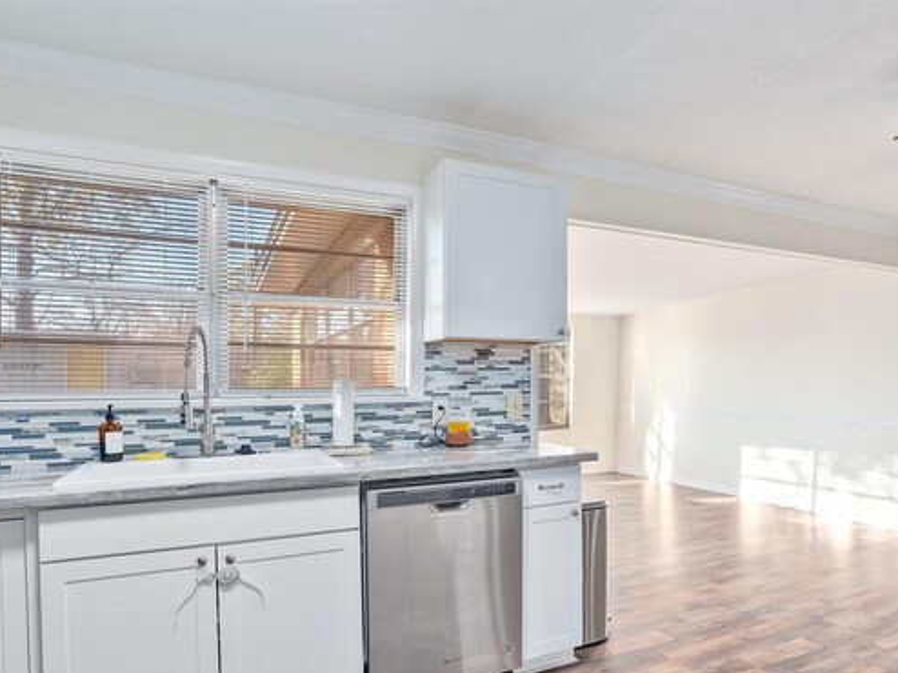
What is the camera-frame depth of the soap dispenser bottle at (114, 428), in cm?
235.2
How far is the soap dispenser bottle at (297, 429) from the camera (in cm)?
268.9
